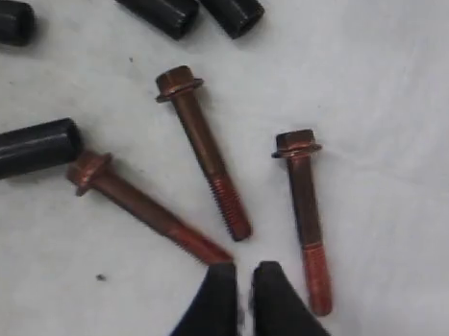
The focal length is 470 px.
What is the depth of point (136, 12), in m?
0.191
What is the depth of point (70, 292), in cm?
19.2
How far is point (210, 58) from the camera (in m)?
0.196
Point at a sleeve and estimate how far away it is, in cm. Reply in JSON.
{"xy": [29, 146], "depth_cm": 17.9}
